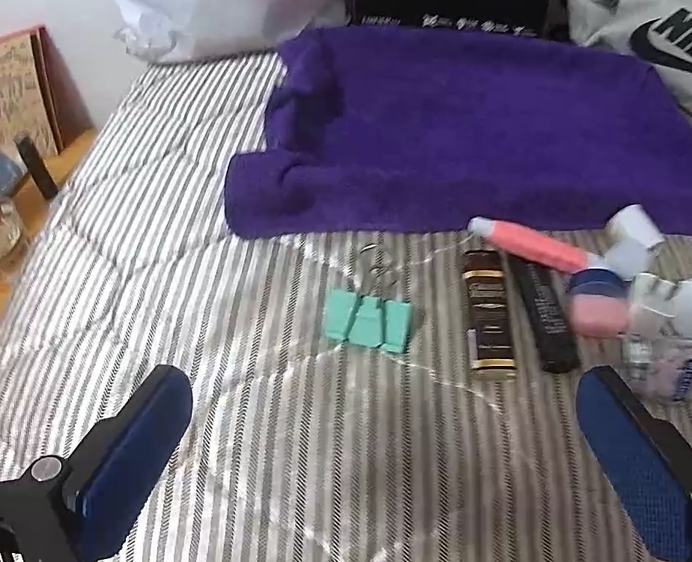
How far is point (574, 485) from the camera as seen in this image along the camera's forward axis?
7.36 inches

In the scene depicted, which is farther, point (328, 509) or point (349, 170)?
point (349, 170)

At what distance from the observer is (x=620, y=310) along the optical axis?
0.733ft

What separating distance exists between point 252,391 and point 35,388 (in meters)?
0.140

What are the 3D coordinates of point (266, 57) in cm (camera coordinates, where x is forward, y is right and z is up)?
(42.3, -8.4, 22.3)

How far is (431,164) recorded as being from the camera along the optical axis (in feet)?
1.021

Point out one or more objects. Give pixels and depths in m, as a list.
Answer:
- pink tube [532, 244]: 0.246 m
- black stick [547, 313]: 0.233 m

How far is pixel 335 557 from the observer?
0.585 ft

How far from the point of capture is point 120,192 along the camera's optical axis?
1.042 feet

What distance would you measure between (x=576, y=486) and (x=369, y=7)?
1.502 feet

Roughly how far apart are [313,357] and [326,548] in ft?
0.323

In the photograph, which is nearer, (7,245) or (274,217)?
(274,217)

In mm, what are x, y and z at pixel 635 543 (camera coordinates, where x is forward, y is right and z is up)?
(165, 135, -133)

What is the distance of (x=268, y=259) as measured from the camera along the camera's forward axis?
0.276 m

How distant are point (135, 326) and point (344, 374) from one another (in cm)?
12.7

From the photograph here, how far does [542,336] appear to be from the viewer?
0.226 meters

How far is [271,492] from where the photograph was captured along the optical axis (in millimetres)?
197

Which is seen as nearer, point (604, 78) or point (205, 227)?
point (205, 227)
